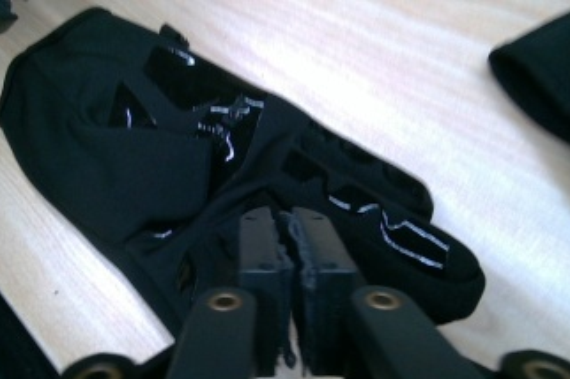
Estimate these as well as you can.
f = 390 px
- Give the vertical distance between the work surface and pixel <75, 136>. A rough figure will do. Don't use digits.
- seventeen millimetres
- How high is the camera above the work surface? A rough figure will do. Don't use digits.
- one hundred forty-four millimetres
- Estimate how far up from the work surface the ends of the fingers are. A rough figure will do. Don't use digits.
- thirty-seven millimetres
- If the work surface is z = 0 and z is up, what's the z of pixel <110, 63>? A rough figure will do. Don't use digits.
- sixteen millimetres
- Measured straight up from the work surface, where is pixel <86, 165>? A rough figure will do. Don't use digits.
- fifteen millimetres
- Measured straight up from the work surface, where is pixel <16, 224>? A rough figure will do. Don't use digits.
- zero millimetres
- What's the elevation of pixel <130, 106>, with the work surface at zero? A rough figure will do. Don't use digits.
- sixteen millimetres
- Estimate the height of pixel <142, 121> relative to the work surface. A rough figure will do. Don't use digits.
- sixteen millimetres
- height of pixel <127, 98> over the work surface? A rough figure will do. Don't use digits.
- sixteen millimetres
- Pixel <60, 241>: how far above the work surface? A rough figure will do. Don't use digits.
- zero millimetres
